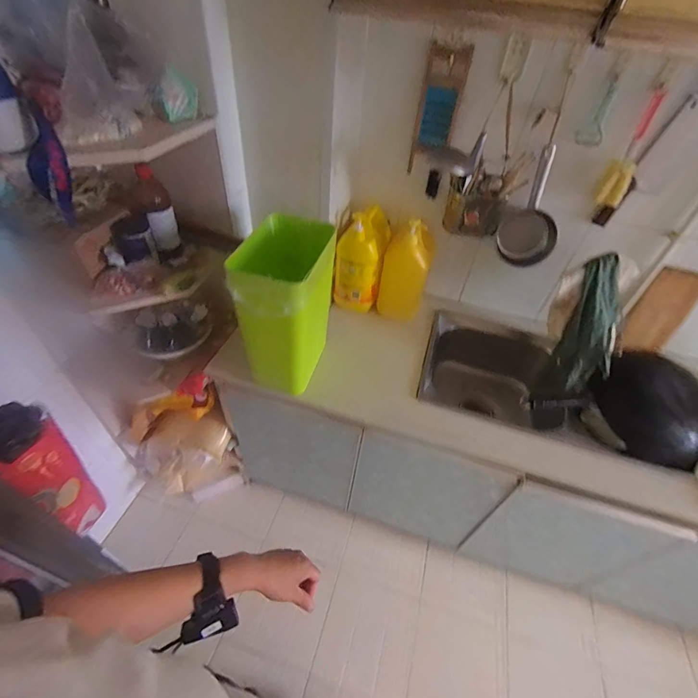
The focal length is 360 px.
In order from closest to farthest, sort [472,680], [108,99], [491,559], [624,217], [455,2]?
1. [108,99]
2. [455,2]
3. [624,217]
4. [472,680]
5. [491,559]

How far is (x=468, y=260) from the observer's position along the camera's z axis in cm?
113.6

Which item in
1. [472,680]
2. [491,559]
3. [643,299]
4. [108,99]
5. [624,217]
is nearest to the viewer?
[108,99]

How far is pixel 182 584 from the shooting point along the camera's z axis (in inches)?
17.88

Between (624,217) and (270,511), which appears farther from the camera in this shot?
(270,511)

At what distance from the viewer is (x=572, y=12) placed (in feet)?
2.329

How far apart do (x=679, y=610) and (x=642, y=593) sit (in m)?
0.096

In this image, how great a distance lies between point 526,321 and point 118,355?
125.0cm

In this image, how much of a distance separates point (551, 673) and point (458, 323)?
3.876ft

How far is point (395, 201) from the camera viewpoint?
1.100 metres

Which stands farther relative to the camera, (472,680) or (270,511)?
(270,511)

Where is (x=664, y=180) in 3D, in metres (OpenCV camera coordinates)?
(0.732, -0.390, 0.846)

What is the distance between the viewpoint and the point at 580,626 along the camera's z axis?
125.9cm

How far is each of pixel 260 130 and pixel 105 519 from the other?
1407 millimetres

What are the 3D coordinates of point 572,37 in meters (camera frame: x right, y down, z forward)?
(0.451, -0.629, 0.736)

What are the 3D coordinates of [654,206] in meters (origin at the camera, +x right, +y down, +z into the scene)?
(0.740, -0.344, 0.882)

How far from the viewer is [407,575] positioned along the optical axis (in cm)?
130.8

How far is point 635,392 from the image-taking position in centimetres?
89.8

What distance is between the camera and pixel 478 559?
4.368 ft

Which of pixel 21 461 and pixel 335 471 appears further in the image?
pixel 335 471

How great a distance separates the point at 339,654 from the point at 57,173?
4.770 feet

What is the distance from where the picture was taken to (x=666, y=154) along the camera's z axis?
815 millimetres

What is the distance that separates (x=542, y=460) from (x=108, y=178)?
1.156m
